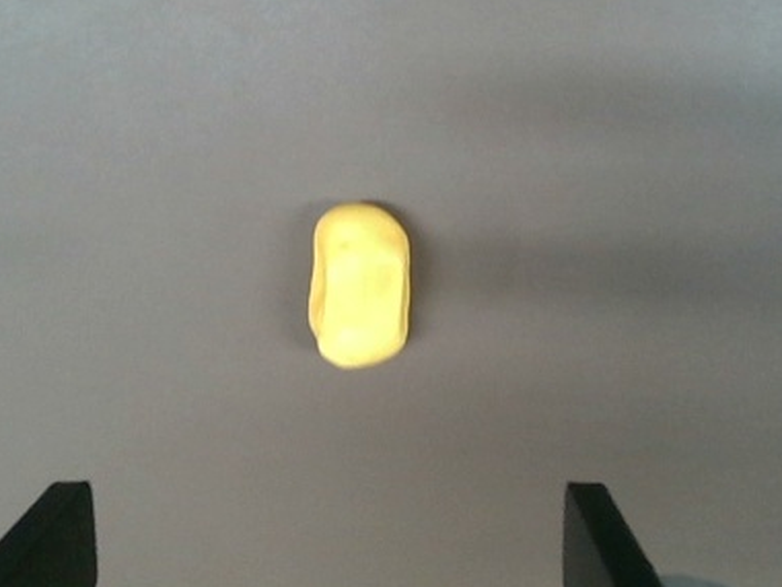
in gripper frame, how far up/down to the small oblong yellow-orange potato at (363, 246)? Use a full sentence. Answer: In the gripper's own frame, the vertical correction needed to align with the small oblong yellow-orange potato at (363, 246) is 3.3 cm up.
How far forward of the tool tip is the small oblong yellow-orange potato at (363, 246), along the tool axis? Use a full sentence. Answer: Measured along the approach axis, the fingertips are short of the small oblong yellow-orange potato at (363, 246) by 25.8 cm.
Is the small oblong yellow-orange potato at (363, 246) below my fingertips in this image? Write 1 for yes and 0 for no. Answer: 0.
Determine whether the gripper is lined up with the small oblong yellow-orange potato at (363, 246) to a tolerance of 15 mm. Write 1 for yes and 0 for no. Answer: 0
